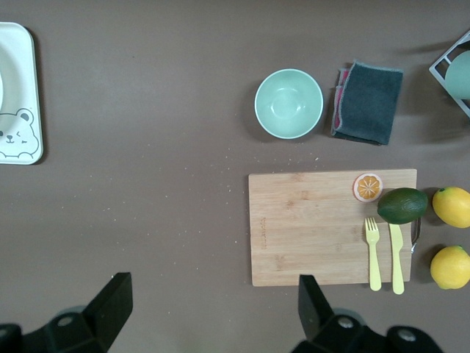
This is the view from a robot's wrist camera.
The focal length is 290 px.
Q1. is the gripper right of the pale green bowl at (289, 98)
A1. No

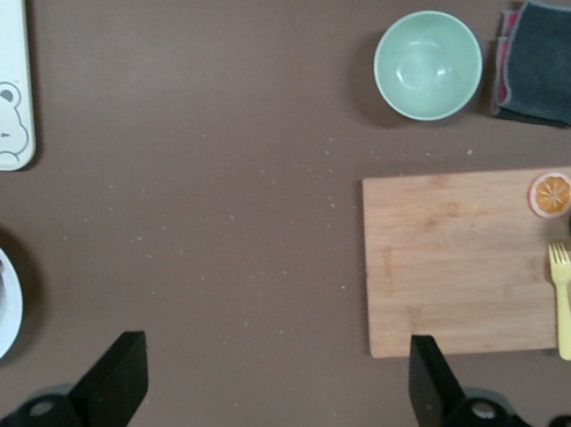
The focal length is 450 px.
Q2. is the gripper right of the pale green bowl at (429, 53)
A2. No

